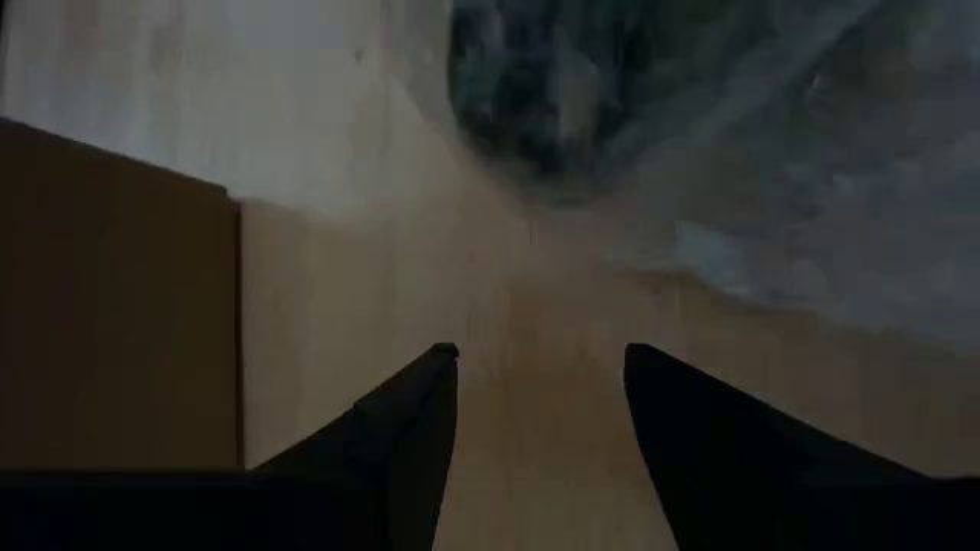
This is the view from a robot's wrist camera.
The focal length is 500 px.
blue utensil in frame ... no
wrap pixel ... <735, 169>
